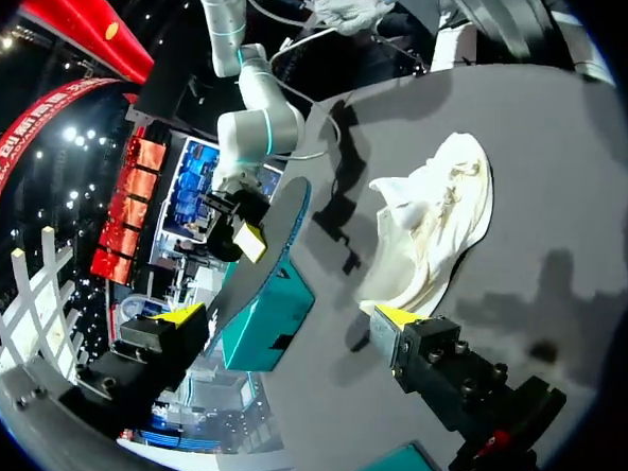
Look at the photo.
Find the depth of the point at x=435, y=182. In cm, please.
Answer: That's 23.6 cm.
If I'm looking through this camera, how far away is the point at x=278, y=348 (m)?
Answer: Roughly 0.547 m from the viewpoint.
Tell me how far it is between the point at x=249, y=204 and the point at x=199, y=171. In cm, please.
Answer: I get 527.9 cm.
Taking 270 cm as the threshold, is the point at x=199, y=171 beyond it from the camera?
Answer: yes
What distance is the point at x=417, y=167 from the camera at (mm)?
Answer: I'd estimate 375 mm.
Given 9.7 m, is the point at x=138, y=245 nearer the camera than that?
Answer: yes
